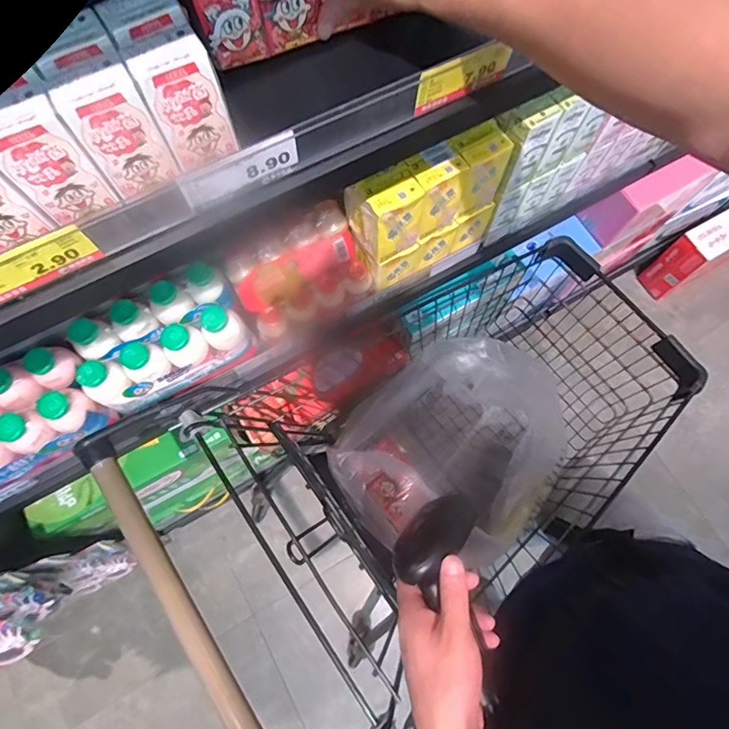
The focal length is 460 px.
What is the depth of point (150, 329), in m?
0.560
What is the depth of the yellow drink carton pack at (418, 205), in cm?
61.5
